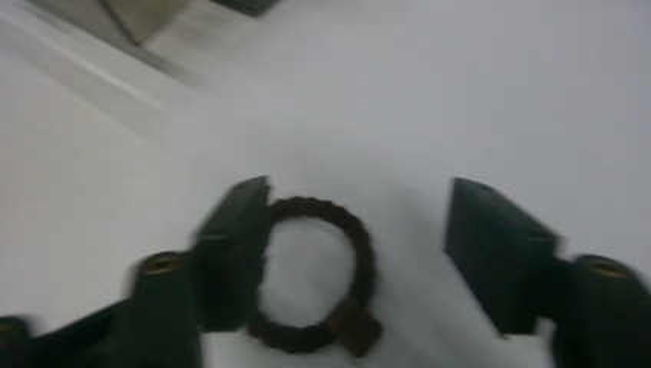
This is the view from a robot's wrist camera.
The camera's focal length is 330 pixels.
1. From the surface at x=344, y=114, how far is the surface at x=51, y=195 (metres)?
about 0.143 m
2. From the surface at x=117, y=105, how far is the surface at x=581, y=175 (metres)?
about 0.234 m
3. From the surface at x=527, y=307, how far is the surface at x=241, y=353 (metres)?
about 0.093 m
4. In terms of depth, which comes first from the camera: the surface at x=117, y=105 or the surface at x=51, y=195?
the surface at x=51, y=195
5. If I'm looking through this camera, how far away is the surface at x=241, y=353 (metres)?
about 0.118 m
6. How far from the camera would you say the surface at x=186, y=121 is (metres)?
about 0.172 m
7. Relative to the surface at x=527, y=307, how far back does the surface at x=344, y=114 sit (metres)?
about 0.103 m
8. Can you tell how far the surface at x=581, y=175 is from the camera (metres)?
about 0.153 m
